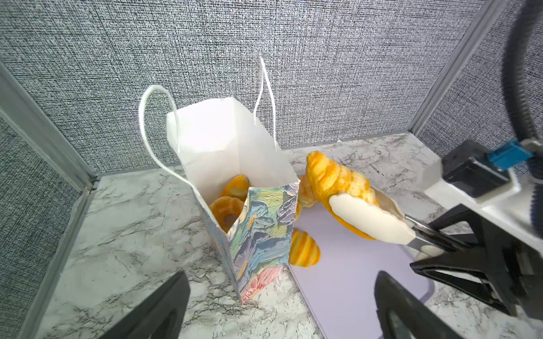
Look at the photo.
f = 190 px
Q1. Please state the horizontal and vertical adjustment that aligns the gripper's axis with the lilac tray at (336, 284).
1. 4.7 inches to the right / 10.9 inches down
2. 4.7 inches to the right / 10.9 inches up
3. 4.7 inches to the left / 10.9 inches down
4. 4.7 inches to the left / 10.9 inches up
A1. 1

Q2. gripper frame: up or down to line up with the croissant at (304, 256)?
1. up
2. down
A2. 2

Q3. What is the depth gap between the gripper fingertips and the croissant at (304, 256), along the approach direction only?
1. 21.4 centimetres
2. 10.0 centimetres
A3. 1

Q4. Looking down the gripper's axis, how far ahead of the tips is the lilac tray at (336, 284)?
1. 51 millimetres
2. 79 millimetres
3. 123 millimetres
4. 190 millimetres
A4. 4

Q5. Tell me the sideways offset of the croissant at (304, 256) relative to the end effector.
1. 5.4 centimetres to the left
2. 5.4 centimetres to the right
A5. 2

